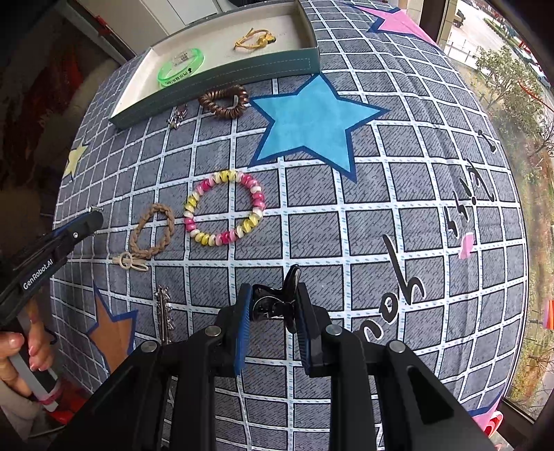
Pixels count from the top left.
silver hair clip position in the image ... (164, 312)
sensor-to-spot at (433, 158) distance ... 14 cm
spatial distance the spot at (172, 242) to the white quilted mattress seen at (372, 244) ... no white quilted mattress in this image
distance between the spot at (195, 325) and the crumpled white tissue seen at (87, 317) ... no crumpled white tissue in this image
